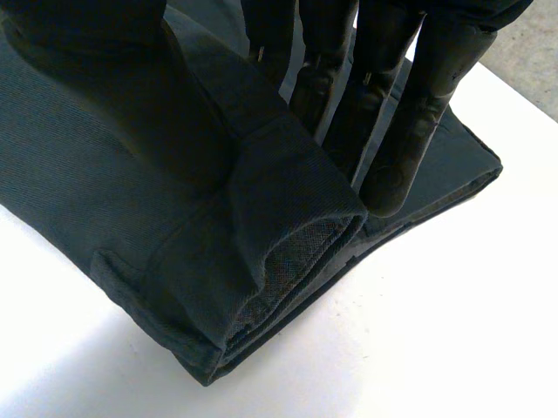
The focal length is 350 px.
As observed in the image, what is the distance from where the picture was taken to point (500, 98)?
550 millimetres

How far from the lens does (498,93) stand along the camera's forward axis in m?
0.561

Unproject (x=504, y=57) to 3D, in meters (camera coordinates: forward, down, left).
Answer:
(0.589, -0.257, -0.396)

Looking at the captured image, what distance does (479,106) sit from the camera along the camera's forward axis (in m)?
0.506

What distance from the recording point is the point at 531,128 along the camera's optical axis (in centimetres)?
52.0

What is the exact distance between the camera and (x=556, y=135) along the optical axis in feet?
1.765

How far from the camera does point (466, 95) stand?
51.9 cm

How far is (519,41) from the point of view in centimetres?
56.8

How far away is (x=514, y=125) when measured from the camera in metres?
0.504

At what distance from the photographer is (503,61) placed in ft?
1.941
